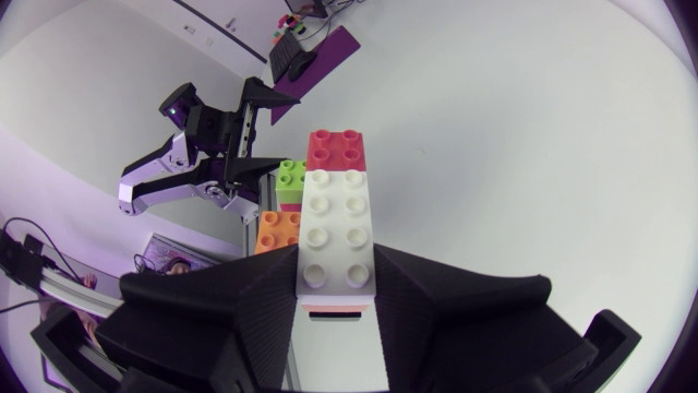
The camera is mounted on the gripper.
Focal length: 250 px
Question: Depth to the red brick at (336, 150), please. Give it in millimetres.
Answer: 138 millimetres

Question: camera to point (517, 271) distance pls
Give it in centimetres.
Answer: 19.9 centimetres

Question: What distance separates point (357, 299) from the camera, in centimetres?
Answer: 8.9 centimetres

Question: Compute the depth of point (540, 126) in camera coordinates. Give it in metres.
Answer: 0.228 metres

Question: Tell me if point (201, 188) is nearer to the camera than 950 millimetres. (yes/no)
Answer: Yes

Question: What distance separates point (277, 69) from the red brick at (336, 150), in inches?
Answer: 35.8 inches

